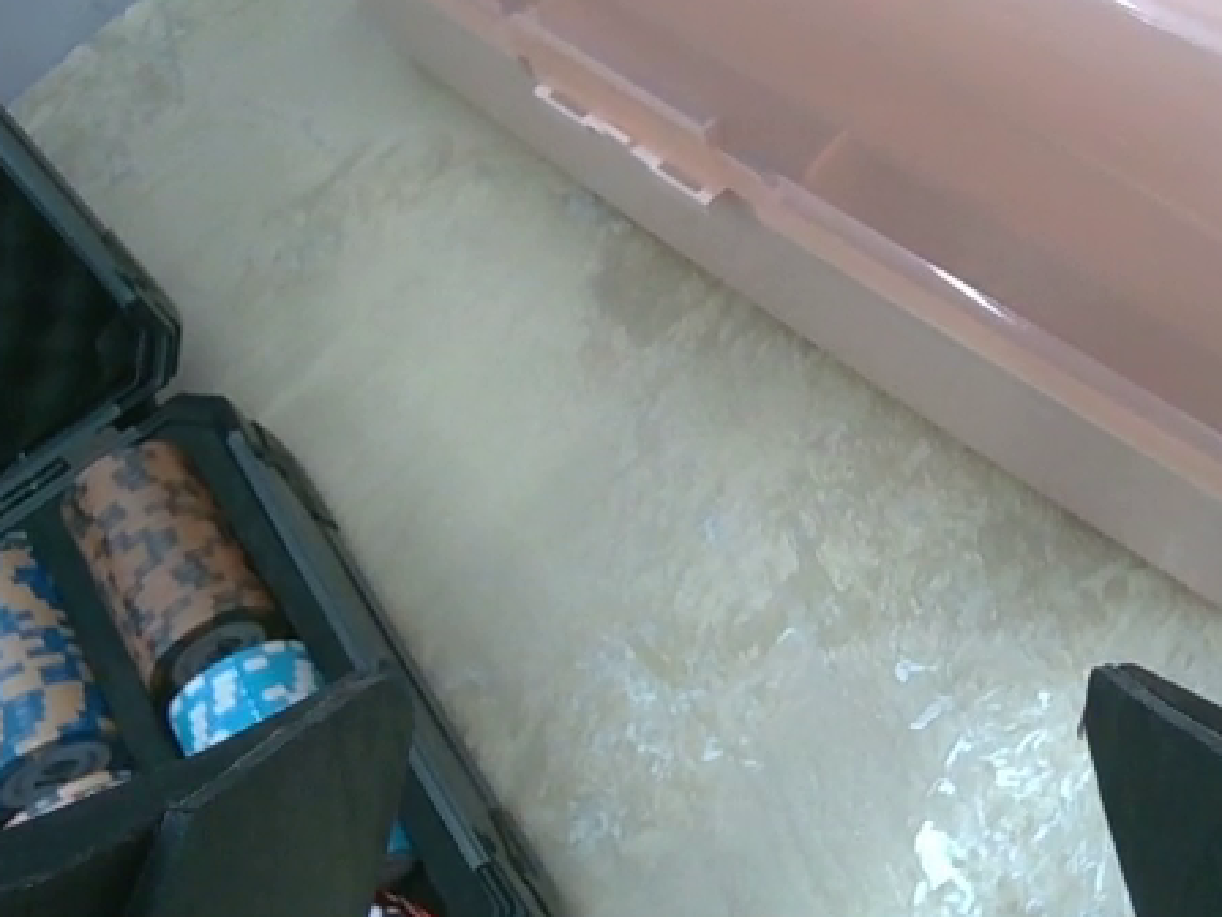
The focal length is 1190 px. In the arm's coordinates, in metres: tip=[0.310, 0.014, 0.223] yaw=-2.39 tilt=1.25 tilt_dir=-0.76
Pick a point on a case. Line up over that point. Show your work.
Case: at (1157, 64)
Where the gripper would land: (901, 894)
Error right in the picture ≈ 0.067 m
Error up in the picture ≈ 0.104 m
Picture right, in the arm's axes = (cos(yaw), sin(yaw)) = (cos(-2.39), sin(-2.39)) = (-0.731, -0.683)
Picture up, in the arm's axes = (-sin(yaw), cos(yaw)) = (0.683, -0.731)
Move = error right * picture right + error up * picture up = 0.067 * (-0.731, -0.683) + 0.104 * (0.683, -0.731) = (0.022, -0.122) m
New position = tip + move = (0.310, 0.014) + (0.022, -0.122) = (0.332, -0.108) m
Length of the move = sqrt(0.022^2 + (-0.122)^2) = 0.124 m
Lined up to begin with (within 0.02 m)? 0.124 >= 0.02, so no
